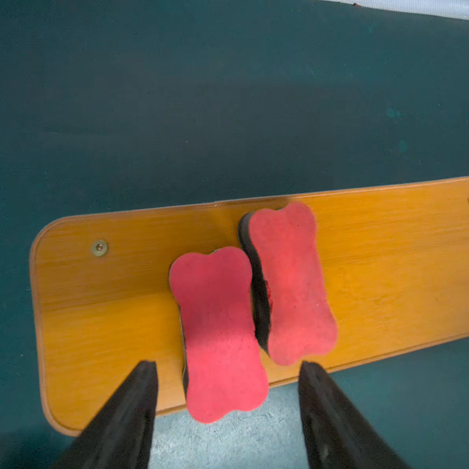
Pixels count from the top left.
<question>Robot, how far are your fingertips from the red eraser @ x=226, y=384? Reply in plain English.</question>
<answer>approx 2.6 centimeters</answer>
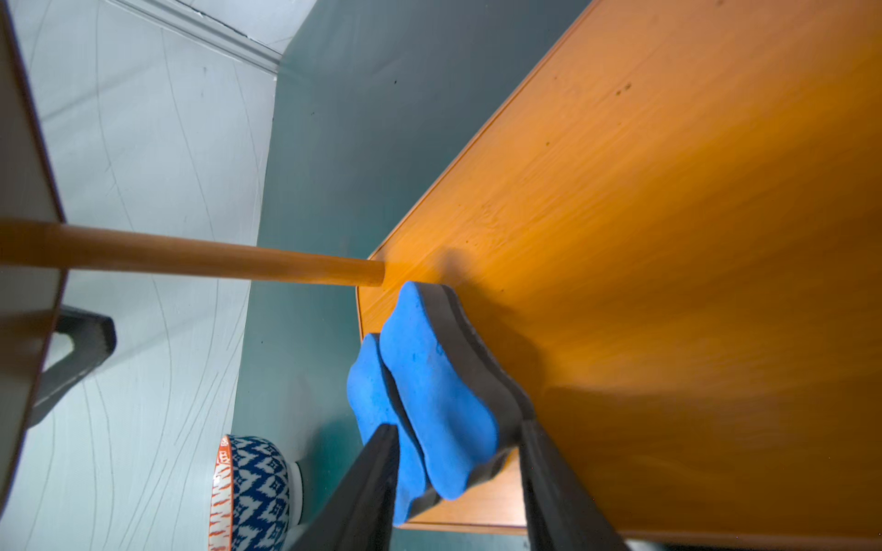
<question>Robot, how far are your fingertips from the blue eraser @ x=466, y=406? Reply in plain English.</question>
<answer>approx 1.2 centimeters</answer>
